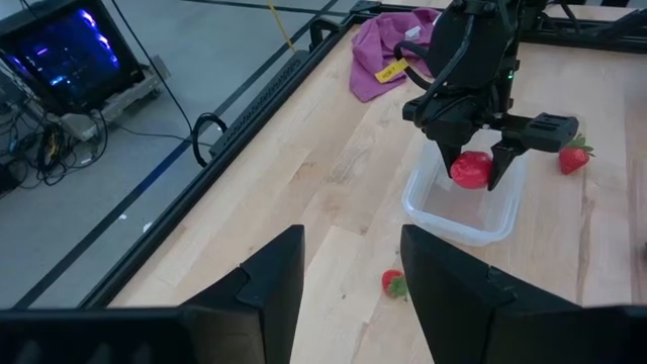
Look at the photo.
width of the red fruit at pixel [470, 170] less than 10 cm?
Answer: yes
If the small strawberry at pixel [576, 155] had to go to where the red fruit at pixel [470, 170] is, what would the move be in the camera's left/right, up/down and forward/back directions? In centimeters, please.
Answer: 15.9 to the left, 2.2 down and 4.2 back
